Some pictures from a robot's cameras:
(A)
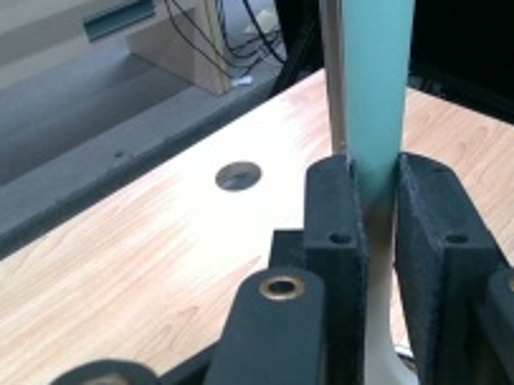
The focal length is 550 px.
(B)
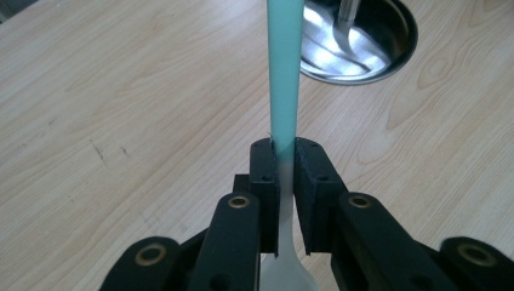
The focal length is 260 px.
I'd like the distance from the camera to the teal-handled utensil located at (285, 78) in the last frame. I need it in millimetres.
About 85 mm from the camera.
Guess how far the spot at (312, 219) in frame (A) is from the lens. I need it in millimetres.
The depth is 83 mm.
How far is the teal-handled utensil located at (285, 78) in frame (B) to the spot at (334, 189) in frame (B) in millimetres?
Estimated: 38 mm.
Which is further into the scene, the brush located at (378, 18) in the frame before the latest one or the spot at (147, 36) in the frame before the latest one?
Looks like the spot at (147, 36) in the frame before the latest one.
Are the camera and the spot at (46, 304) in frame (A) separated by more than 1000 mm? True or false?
False.
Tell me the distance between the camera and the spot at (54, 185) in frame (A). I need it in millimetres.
That's 1677 mm.
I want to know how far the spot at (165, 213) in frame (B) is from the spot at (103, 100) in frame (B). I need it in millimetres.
The distance is about 153 mm.
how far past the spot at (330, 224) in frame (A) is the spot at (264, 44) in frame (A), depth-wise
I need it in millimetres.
Around 2045 mm deeper.
